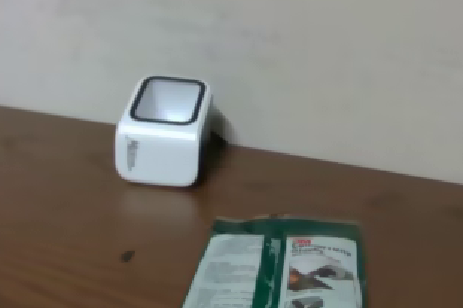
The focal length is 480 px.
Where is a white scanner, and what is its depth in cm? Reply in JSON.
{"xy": [163, 124], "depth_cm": 50.1}
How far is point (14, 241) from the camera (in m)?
0.408
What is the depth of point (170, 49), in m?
0.599
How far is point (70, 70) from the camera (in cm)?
63.8
